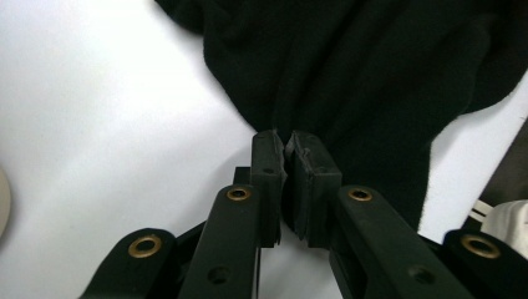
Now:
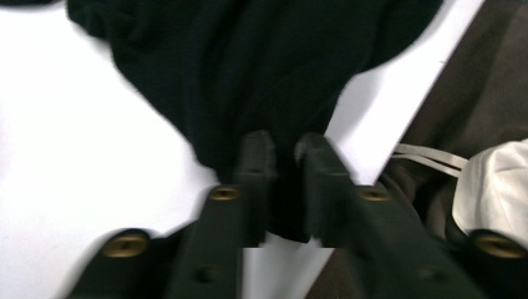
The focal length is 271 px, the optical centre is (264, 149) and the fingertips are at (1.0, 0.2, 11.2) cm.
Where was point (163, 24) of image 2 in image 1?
[259, 27]
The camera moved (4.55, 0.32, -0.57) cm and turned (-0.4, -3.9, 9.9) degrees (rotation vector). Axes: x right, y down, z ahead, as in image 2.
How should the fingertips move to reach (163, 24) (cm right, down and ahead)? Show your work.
Same point in image 1: (259, 27)
Lens distortion: small
With the camera's turn undone = (259, 27) rotated by (0.4, 3.9, -9.9) degrees = (256, 26)
Parallax in x = 256 - 163 = 93 px
Pixels from centre = 256 - 264 = -8 px
Depth = (focal length × move right - pixels from centre × move ahead) / parallax = (271 × 4.55 - (-8) × (-0.57)) / 93 = (1233.05 - 4.56) / 93 = 1228.49 / 93 = 13.2 cm
Right of the camera = (x - centre x) × depth / focal length = (163 - 264) × 13.2 / 271 = -4.9 cm
Down from the camera = (y - centre y) × depth / focal length = (24 - 149) × 13.2 / 271 = -6.1 cm
From the fingertips = (right, down, depth) - fingertips = (-4.9, -6.1, 13.2) - (1.0, 0.2, 11.2) = (-5.9, -6.3, 2.0) cm
Between the fingers? no
